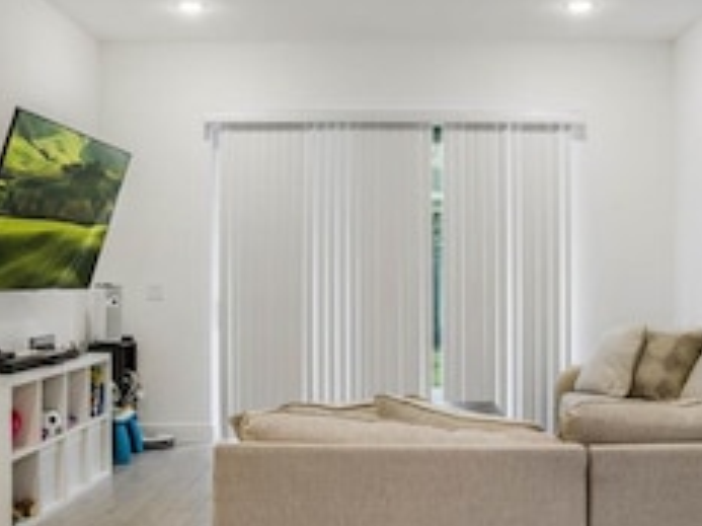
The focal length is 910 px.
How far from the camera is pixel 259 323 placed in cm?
626

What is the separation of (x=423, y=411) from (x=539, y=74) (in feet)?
14.3

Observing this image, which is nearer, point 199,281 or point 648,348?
point 648,348

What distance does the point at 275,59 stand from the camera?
628cm

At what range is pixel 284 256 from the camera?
247 inches

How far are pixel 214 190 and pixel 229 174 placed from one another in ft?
0.49

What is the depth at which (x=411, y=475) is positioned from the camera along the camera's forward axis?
2.05 m

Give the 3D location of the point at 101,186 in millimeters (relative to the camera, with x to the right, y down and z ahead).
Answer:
(-1348, -411, 5044)

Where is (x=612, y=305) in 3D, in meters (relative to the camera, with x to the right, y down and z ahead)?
(1.79, 0.29, 6.15)

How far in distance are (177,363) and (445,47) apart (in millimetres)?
2823

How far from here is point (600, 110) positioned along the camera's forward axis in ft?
20.3

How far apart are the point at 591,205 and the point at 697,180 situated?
2.49 feet

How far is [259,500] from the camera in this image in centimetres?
206

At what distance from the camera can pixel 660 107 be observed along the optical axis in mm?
6172

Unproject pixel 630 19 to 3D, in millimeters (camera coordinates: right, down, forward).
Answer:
(1753, -1515, 5660)

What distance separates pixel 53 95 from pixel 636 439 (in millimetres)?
4432

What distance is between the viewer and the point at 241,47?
6.30 metres

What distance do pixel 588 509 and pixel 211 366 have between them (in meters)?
4.50

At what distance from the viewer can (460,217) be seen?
6209mm

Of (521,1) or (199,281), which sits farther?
(199,281)
